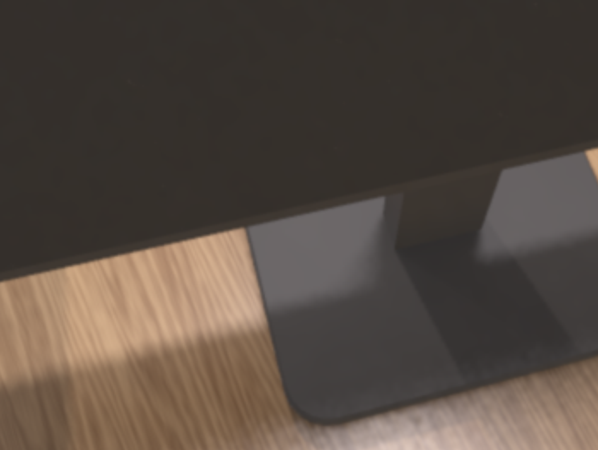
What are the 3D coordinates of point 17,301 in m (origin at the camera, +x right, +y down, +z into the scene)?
(-0.162, 0.044, 0.554)

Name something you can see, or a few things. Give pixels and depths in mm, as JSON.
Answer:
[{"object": "monitor", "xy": [337, 43], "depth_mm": 342}]

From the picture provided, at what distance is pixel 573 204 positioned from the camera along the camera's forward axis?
0.563 metres

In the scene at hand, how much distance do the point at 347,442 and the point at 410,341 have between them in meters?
0.066

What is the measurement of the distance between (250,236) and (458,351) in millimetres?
139

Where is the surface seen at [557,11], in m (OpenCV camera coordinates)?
(0.101, -0.083, 0.356)

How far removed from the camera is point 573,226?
556mm

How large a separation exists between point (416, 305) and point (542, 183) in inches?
4.52

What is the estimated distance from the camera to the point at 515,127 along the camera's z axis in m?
0.432

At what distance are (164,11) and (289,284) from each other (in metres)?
0.262

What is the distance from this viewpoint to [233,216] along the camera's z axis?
444mm

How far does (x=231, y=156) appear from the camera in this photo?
396 millimetres

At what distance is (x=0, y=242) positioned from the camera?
1.359 feet

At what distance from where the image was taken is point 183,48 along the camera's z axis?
0.325 m

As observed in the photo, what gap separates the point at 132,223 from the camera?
0.427m
